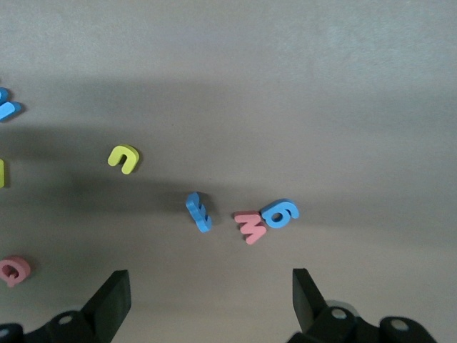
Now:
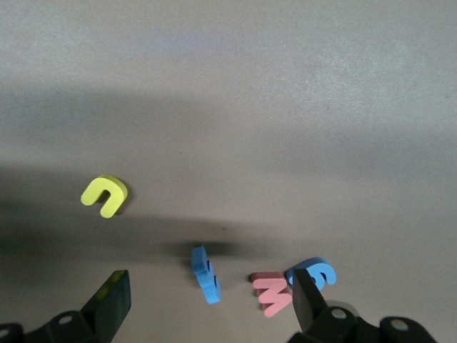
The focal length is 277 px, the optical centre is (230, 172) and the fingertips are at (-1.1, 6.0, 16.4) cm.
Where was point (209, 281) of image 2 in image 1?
[202, 219]
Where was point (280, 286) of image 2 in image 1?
[256, 220]
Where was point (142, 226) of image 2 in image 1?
[151, 179]
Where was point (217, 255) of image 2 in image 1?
[208, 198]
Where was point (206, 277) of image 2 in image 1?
[199, 216]
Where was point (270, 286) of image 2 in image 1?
[248, 221]
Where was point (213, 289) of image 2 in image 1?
[205, 225]
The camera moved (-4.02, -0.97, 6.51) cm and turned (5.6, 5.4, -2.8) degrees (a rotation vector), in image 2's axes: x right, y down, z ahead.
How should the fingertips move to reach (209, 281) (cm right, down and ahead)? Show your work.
Same point in image 1: (202, 219)
Lens distortion: small
With the camera's turn undone = (202, 219) rotated by (-5.6, -5.4, 2.8) degrees = (171, 246)
Disparity in x = 171 - 209 = -38 px
Pixels from centre = 171 - 230 = -59 px
Depth = (focal length × move right - pixels from centre × move ahead) / disparity = (277 × (-4.02) - (-59) × 6.51) / (-38) = (-1113.54 - (-384.09)) / (-38) = -729.45 / (-38) = 19.2 cm
Right of the camera = (x - centre x) × depth / focal length = (209 - 230) × 19.2 / 277 = -1.5 cm
Down from the camera = (y - centre y) × depth / focal length = (281 - 172) × 19.2 / 277 = 7.6 cm
Offset = (right, down, depth) - fingertips = (-1.5, 7.6, 19.2) - (-1.1, 6.0, 16.4) = (-0.4, 1.6, 2.8) cm
Between the fingers? no
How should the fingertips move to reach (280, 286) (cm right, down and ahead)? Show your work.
Same point in image 1: (256, 220)
Lens distortion: small
With the camera's turn undone = (256, 220) rotated by (-5.6, -5.4, 2.8) degrees = (227, 249)
Disparity in x = 227 - 280 = -53 px
Pixels from centre = 227 - 230 = -3 px
Depth = (focal length × move right - pixels from centre × move ahead) / disparity = (277 × (-4.02) - (-3) × 6.51) / (-53) = (-1113.54 - (-19.53)) / (-53) = -1094.01 / (-53) = 20.6 cm
Right of the camera = (x - centre x) × depth / focal length = (280 - 230) × 20.6 / 277 = 3.7 cm
Down from the camera = (y - centre y) × depth / focal length = (286 - 172) × 20.6 / 277 = 8.5 cm
Offset = (right, down, depth) - fingertips = (3.7, 8.5, 20.6) - (-1.1, 6.0, 16.4) = (4.8, 2.5, 4.2) cm
Between the fingers? no
